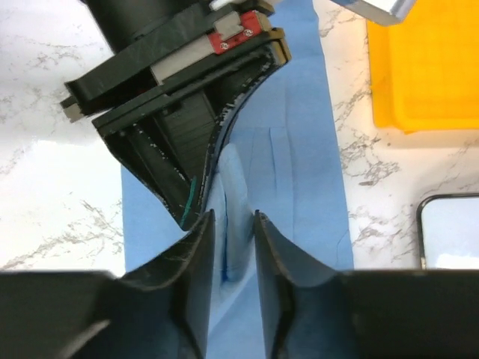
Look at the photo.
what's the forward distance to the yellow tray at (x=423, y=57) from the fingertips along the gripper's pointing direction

about 29.4 centimetres

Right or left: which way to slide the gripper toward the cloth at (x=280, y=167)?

right

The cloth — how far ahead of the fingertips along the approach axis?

about 15.4 centimetres

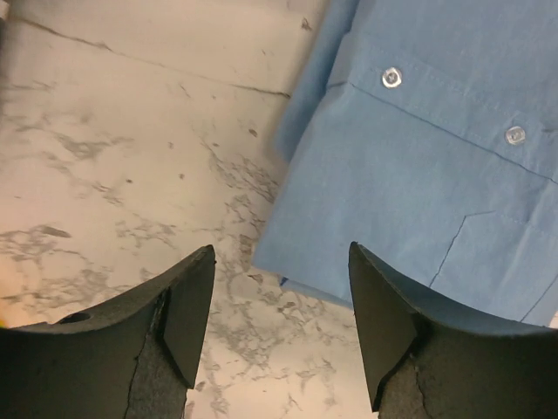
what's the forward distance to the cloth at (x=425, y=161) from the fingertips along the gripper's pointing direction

about 7.6 centimetres

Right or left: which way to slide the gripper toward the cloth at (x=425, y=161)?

right

